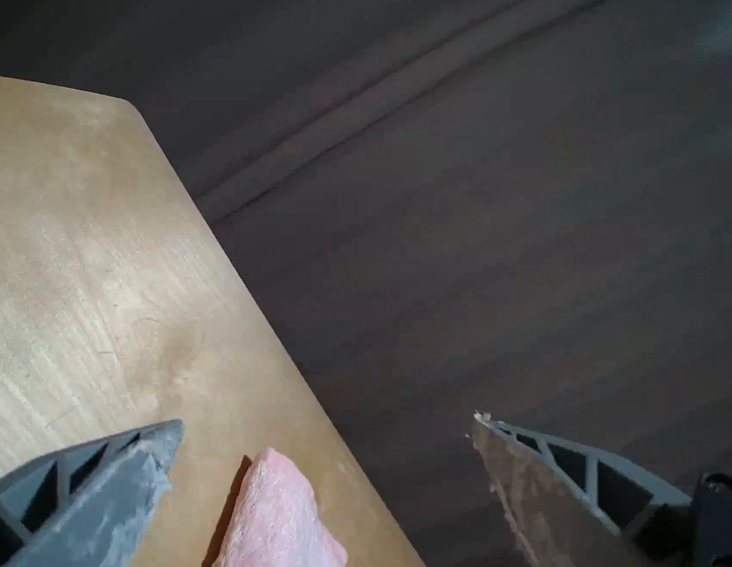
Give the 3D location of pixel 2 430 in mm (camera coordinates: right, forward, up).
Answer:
(-173, 165, -69)

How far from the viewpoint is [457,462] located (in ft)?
3.665

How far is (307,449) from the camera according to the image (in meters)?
0.432

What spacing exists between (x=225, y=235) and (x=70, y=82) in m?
0.573

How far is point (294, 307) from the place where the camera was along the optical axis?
106.6 cm

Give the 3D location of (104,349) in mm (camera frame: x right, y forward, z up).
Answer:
(-169, 251, -41)

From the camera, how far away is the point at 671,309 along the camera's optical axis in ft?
3.245

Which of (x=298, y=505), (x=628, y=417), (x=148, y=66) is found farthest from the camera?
(x=628, y=417)

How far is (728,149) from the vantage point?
35.73 inches

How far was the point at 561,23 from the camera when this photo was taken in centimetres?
87.7

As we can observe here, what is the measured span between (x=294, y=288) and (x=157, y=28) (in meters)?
0.704

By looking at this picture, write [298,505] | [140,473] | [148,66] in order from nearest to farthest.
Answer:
1. [140,473]
2. [298,505]
3. [148,66]

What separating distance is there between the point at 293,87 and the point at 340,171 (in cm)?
21.3

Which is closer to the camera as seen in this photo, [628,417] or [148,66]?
[148,66]

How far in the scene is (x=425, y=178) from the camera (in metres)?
0.971

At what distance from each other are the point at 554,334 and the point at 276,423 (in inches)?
32.80

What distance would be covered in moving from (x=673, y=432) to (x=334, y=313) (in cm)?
97.4

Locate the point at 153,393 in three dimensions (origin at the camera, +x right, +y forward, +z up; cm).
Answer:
(-14.7, 27.2, -7.5)

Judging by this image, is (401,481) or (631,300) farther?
(401,481)

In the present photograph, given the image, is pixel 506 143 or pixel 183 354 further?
pixel 506 143

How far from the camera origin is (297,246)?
1.027m

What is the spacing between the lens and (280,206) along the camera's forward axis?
1005 mm

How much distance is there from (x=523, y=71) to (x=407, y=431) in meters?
0.919
